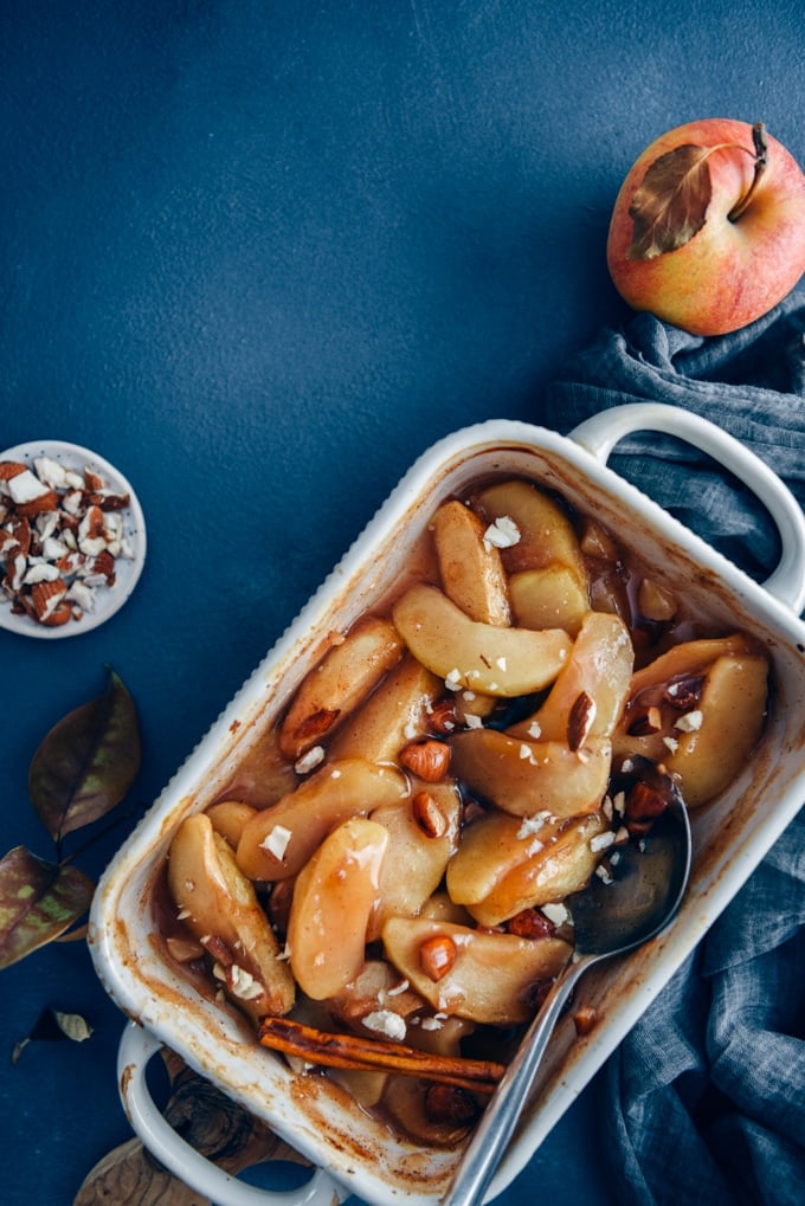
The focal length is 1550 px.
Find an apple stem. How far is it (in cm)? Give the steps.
Pixel: (757, 171)
Edges: (736, 220), (764, 126)
Apparent size = sqrt((764 - 736)**2 + (220 - 126)**2) = 98 px
Real size ~ 3.5 cm
Depth = focal length * real size / apparent size = 1550 * 3.5 / 98 = 55.4 cm
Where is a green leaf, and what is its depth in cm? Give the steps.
Pixel: (85, 762)
Edges: (49, 831), (127, 691)
Apparent size = sqrt((127 - 49)**2 + (831 - 691)**2) = 160 px
Real size ~ 5.9 cm
Depth = focal length * real size / apparent size = 1550 * 5.9 / 160 = 57.2 cm
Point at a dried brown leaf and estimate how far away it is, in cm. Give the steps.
Pixel: (671, 201)
Edges: (642, 258), (697, 147)
Apparent size = sqrt((697 - 642)**2 + (258 - 147)**2) = 124 px
Real size ~ 4.3 cm
Depth = focal length * real size / apparent size = 1550 * 4.3 / 124 = 53.8 cm
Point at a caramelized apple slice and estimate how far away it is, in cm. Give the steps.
Pixel: (229, 918)
Edges: (180, 825), (276, 1013)
Apparent size = sqrt((276 - 180)**2 + (1013 - 825)**2) = 211 px
Real size ~ 7.2 cm
Depth = focal length * real size / apparent size = 1550 * 7.2 / 211 = 52.9 cm
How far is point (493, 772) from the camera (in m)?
0.536
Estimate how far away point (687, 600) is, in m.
0.549
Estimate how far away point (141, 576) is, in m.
0.579
